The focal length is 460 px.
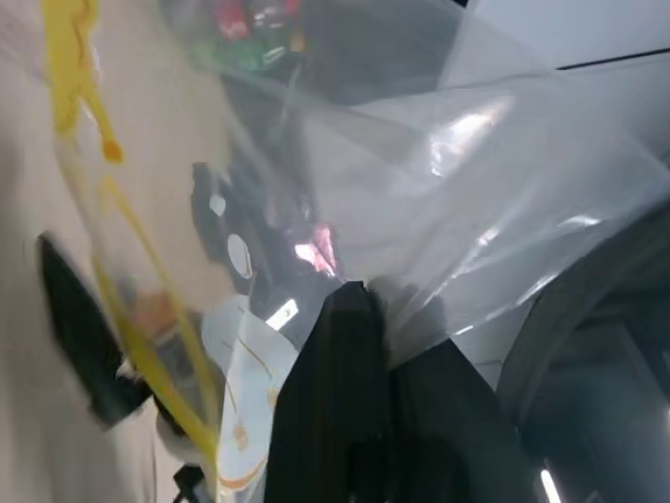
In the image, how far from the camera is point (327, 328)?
2.92 inches

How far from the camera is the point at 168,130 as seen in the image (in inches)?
7.63

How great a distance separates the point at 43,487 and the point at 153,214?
12.4 centimetres

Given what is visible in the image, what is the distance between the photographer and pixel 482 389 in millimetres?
67

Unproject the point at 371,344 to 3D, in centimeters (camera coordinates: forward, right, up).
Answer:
(7.2, 0.6, -1.5)

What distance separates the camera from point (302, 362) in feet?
0.230

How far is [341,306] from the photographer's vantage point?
77 millimetres

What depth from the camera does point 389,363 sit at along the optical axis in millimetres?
70

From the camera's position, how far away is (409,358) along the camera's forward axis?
0.070m

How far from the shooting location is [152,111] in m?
0.192

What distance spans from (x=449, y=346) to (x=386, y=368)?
11 mm

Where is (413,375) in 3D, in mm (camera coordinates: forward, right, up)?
(67, 11, -18)

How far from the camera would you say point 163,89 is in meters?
0.191

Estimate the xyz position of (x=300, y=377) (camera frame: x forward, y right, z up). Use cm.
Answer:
(6.8, -0.5, -1.9)
